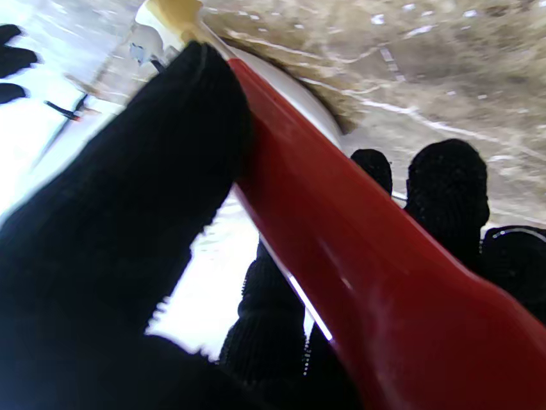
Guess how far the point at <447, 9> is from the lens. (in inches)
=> 8 in.
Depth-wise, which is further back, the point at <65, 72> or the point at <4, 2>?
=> The point at <65, 72>.
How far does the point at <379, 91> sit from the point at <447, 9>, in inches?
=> 5 in.
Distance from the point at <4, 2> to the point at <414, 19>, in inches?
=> 27 in.
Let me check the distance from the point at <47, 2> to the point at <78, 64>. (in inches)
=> 10 in.
